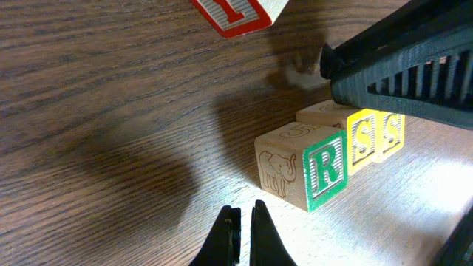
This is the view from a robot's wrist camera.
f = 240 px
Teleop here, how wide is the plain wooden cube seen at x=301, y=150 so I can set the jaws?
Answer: 4.1 cm.
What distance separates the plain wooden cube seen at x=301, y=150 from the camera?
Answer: 9.6 cm.
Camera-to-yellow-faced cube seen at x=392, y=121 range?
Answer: 13.4 cm.
